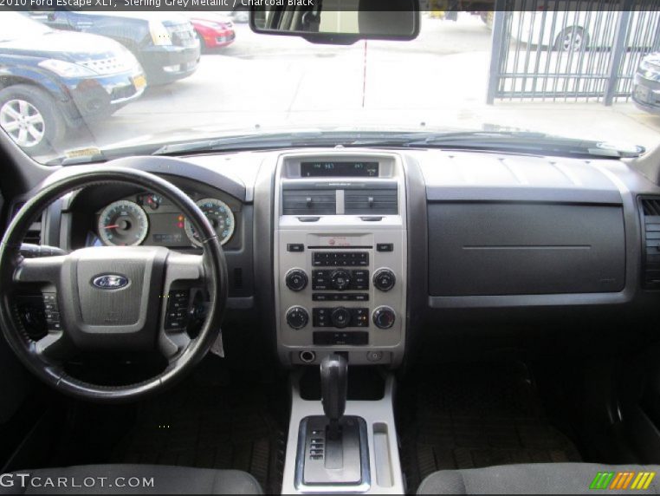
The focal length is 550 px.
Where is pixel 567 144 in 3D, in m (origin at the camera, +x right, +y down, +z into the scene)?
(1.08, -0.47, 2.48)

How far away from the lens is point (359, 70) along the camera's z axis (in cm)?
343

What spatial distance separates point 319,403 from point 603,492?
3.48ft

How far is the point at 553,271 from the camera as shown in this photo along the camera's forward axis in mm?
2173

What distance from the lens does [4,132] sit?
215 centimetres

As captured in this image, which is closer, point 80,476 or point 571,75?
point 80,476

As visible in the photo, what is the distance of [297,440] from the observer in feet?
6.83

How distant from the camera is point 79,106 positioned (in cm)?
248

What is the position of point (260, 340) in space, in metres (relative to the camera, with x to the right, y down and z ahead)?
(-0.29, 0.39, 2.31)

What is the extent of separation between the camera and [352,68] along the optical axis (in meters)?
3.48

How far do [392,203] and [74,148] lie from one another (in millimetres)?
1411

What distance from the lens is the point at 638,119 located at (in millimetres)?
2758

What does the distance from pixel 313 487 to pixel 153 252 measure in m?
0.95

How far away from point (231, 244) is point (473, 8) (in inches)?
92.2

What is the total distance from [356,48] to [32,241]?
6.26 feet

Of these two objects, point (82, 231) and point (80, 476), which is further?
point (82, 231)

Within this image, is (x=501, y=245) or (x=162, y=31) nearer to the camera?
(x=501, y=245)

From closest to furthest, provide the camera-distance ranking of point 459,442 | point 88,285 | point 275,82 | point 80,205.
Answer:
1. point 88,285
2. point 80,205
3. point 459,442
4. point 275,82

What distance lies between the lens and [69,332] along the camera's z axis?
5.73ft

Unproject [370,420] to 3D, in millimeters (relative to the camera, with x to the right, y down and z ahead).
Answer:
(161, 685, 2179)

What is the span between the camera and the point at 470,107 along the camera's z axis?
3.24 m

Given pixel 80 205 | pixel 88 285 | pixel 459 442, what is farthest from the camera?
pixel 459 442

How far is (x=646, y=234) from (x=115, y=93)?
2421 millimetres
